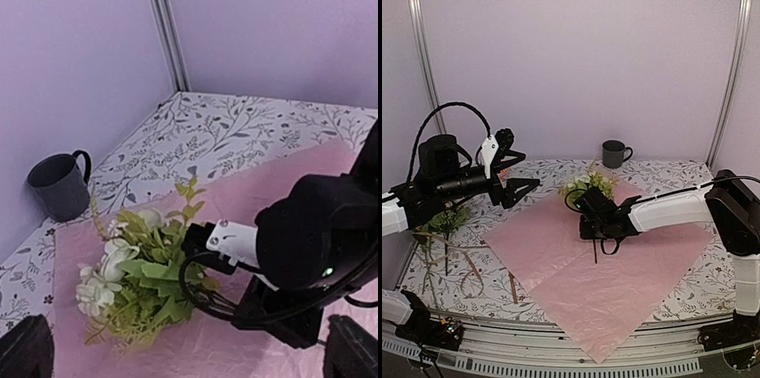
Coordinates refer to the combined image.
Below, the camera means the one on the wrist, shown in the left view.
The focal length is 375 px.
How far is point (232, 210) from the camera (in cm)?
56.4
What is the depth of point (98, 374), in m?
0.380
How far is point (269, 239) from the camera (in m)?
0.230
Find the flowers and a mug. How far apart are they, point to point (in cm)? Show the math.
Flowers: at (134, 276), depth ≈ 35.3 cm
Mug: at (61, 186), depth ≈ 57.9 cm
Difference in the image plane ≈ 16.4 cm
Depth difference = 57.9 − 35.3 = 22.6 cm
Total distance = √(difference in the image plane² + depth difference²) = √(16.4² + 22.6²) = 27.9 cm
